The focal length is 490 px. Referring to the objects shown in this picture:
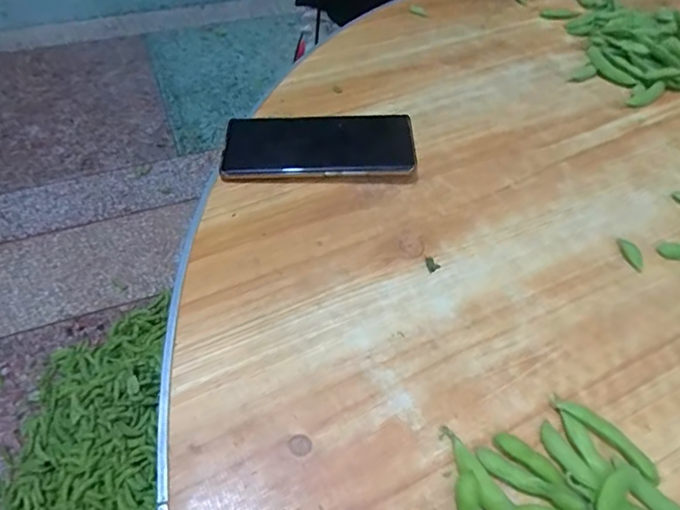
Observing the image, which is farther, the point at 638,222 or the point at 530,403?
the point at 638,222

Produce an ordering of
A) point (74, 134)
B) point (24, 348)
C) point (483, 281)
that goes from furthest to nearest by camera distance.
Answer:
1. point (74, 134)
2. point (24, 348)
3. point (483, 281)

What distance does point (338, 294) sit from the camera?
344mm

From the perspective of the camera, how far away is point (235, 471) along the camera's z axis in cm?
26.9

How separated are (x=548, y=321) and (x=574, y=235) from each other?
86mm

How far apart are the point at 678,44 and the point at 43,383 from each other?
118.5 cm

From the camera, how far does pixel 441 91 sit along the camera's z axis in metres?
0.490

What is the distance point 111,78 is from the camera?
55.86 inches

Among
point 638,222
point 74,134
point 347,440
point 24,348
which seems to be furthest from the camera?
point 74,134

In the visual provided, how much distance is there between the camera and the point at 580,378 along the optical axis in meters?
0.308

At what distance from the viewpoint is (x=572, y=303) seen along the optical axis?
34.2 centimetres

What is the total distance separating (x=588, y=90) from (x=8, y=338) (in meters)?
1.179

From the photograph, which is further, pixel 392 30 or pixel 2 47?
pixel 2 47

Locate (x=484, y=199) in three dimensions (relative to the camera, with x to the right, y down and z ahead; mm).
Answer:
(119, -45, 401)

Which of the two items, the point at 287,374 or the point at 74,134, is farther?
the point at 74,134

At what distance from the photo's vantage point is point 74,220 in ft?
4.051

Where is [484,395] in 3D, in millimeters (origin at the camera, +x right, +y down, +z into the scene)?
(90, 87, 301)

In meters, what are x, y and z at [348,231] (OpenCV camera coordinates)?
(0.007, -0.018, 0.377)

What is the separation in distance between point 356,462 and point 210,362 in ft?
0.362

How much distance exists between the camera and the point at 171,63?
1478 mm

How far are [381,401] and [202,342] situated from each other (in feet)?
0.402

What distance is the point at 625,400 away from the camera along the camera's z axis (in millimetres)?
300

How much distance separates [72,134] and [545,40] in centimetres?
120.1
